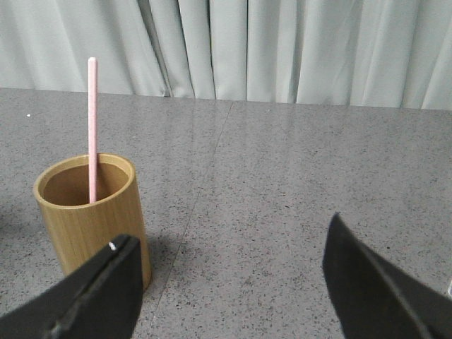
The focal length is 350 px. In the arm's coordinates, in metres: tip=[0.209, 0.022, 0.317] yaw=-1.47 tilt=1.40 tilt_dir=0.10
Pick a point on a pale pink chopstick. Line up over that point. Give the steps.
Pale pink chopstick: pixel (92, 61)
Going straight down, the gripper lands: below the picture
Gap right in the picture ≈ -0.112 m
Gap up in the picture ≈ 0.205 m
Picture right, in the arm's axes = (cos(yaw), sin(yaw)) = (cos(-1.47), sin(-1.47)) = (0.101, -0.995)
Picture up, in the arm's axes = (-sin(yaw), cos(yaw)) = (0.995, 0.101)
Move = gap right × picture right + gap up × picture up = -0.112 × (0.101, -0.995) + 0.205 × (0.995, 0.101) = (0.193, 0.132) m
Goal = tip + move = (0.209, 0.022) + (0.193, 0.132) = (0.402, 0.154) m
Length of the move = √(0.193² + 0.132²) = 0.234 m
Lined up before moving (within 0.02 m)? 0.234 ≥ 0.02, so no
